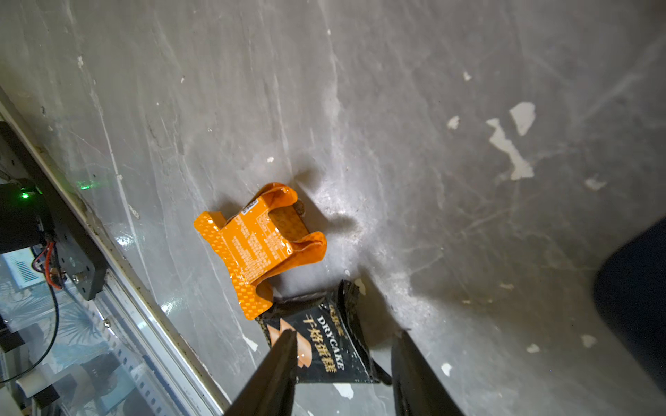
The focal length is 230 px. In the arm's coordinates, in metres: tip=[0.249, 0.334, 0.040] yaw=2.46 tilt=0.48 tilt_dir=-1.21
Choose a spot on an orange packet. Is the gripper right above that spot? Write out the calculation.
Orange packet: at (255, 241)
Where the gripper would land: (359, 304)
Error right in the image: about -0.053 m
Error up in the image: about 0.027 m
Image right, in the arm's axes = (cos(yaw), sin(yaw)) = (cos(2.46), sin(2.46)) = (-0.777, 0.630)
Image up, in the arm's axes = (-sin(yaw), cos(yaw)) = (-0.630, -0.777)
Move = error right * image right + error up * image up = -0.053 * (-0.777, 0.630) + 0.027 * (-0.630, -0.777) = (0.024, -0.054) m
Target = tip + move = (0.249, 0.334) + (0.024, -0.054) = (0.273, 0.280) m
Distance to move = sqrt(0.024^2 + (-0.054)^2) = 0.059 m
Lined up (within 0.02 m)? 0.059 >= 0.02, so no
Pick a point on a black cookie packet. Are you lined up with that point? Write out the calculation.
Black cookie packet: at (325, 344)
Where the gripper would land: (359, 304)
Error right in the image: about -0.013 m
Error up in the image: about -0.020 m
Image right, in the arm's axes = (cos(yaw), sin(yaw)) = (cos(2.46), sin(2.46)) = (-0.777, 0.630)
Image up, in the arm's axes = (-sin(yaw), cos(yaw)) = (-0.630, -0.777)
Move = error right * image right + error up * image up = -0.013 * (-0.777, 0.630) + (-0.020) * (-0.630, -0.777) = (0.023, 0.007) m
Target = tip + move = (0.249, 0.334) + (0.023, 0.007) = (0.272, 0.341) m
Distance to move = sqrt(0.023^2 + 0.007^2) = 0.024 m
Lined up (within 0.02 m)? 0.024 >= 0.02, so no
